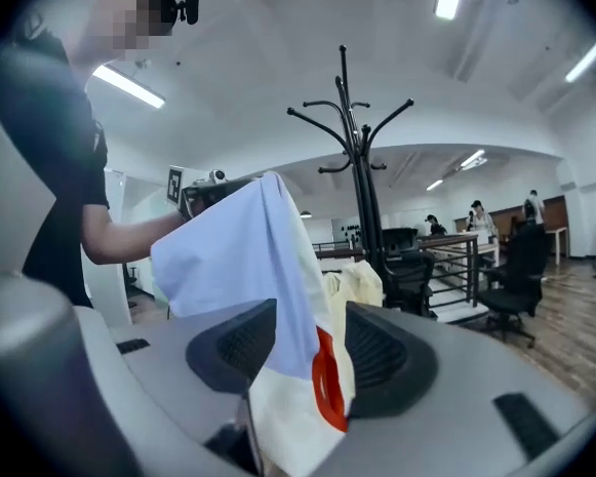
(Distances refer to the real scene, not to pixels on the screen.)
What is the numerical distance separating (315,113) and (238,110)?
4.757ft

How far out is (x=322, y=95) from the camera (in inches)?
66.94

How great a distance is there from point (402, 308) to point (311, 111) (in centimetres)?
248.8

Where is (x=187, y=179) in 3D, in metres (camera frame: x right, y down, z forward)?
(-0.177, -0.091, 0.209)

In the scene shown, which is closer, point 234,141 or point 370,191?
point 370,191

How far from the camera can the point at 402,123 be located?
4.539 ft

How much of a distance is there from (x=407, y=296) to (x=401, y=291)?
0.064 metres

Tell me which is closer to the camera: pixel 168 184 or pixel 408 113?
pixel 168 184

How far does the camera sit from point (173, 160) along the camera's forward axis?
7.826ft

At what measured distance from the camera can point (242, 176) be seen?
6.872 feet

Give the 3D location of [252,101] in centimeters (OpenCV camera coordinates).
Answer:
(-81.4, -231.5, 203.6)

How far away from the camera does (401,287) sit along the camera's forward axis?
892mm

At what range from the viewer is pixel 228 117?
7.285 feet

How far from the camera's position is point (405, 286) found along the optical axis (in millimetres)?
876

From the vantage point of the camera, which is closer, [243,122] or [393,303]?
[393,303]

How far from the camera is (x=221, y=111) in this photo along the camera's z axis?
2.150 metres

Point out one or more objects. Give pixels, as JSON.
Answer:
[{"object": "garment", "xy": [272, 277]}]

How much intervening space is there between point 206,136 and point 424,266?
145.27 inches
